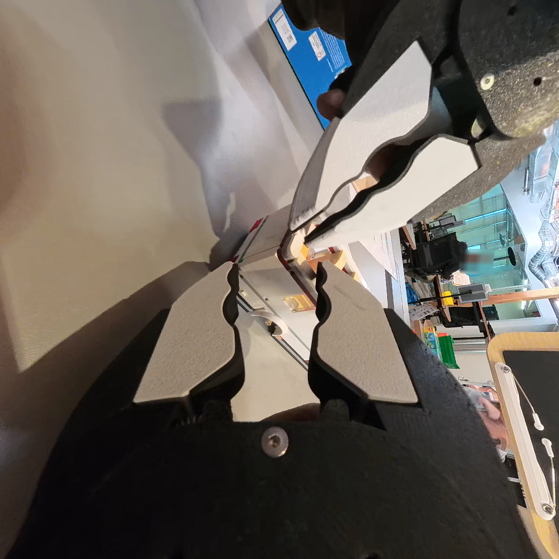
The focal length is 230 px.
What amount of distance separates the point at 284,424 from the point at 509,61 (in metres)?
0.164

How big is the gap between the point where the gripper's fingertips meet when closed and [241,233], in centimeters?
6.6

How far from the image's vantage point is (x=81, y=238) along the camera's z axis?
110 mm

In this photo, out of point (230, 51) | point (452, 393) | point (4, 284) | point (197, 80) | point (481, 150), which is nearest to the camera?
point (452, 393)

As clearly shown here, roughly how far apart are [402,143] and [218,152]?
13.7 centimetres

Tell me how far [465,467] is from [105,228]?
15.8 cm

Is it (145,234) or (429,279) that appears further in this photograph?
(429,279)

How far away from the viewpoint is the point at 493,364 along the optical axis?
0.447 meters

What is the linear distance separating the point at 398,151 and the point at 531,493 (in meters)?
0.542

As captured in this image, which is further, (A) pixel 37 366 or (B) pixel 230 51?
(B) pixel 230 51

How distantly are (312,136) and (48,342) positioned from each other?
0.388 m

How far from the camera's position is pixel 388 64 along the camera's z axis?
0.100 m

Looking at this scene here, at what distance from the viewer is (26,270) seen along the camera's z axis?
0.307 ft

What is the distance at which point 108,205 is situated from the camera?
0.398 feet

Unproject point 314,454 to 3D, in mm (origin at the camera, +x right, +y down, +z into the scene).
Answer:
(7, 36, 48)

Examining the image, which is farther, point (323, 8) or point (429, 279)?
point (429, 279)

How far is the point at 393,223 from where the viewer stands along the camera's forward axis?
12.6 centimetres

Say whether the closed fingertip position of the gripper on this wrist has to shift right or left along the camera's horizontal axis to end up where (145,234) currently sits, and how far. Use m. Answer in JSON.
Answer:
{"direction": "left", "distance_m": 0.075}

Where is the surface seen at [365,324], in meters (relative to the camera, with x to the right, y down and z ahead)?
(0.031, 0.016, 0.085)

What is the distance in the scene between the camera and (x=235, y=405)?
0.514 feet

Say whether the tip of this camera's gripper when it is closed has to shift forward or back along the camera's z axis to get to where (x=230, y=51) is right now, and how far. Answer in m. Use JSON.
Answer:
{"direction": "forward", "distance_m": 0.091}

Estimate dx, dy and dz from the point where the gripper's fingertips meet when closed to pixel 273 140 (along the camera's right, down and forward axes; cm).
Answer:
(-0.6, -15.1, 12.4)

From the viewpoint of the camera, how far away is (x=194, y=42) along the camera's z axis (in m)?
0.199

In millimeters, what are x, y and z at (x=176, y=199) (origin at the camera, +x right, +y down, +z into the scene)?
(-67, -53, 154)

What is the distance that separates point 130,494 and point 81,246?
0.108 metres

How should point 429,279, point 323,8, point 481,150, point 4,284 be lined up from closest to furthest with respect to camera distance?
point 4,284 < point 481,150 < point 323,8 < point 429,279

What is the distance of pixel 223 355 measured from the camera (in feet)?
0.240
